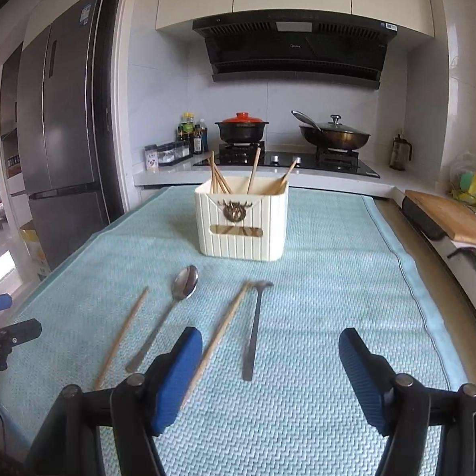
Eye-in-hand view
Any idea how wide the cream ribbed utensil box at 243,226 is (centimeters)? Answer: approx. 16 cm
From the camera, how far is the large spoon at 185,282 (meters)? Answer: approx. 0.37 m
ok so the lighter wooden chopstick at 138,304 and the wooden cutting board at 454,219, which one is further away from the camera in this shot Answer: the wooden cutting board
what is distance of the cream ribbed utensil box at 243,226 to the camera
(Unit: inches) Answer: approx. 17 in
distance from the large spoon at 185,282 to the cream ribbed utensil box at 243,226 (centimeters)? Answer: approx. 14 cm
